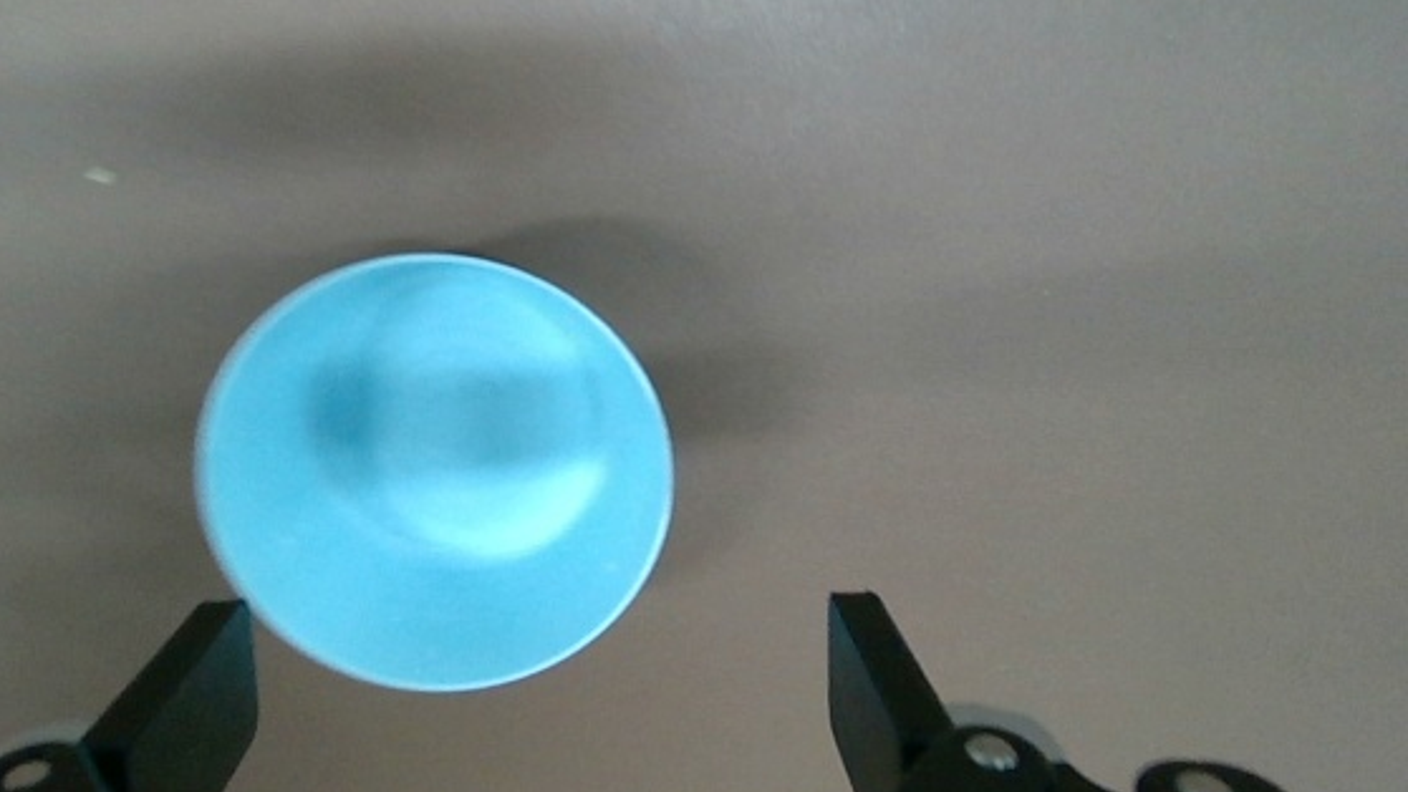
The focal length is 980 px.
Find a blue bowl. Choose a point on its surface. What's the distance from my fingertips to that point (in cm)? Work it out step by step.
Where the fingertips would meet: at (542, 616), depth ≈ 16.4 cm
Blue bowl: at (435, 457), depth ≈ 30.0 cm
Forward = object depth − fingertip depth = 30.0 − 16.4 = 13.6 cm
Right of the fingertips ≈ -4.2 cm
Down from the fingertips ≈ 0.1 cm
Total distance = √(forward² + right² + down²) = √(13.6² + (-4.2)² + 0.1²) = 14.2 cm
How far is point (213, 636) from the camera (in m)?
0.135
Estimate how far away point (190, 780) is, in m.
0.126
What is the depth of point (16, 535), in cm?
30.2
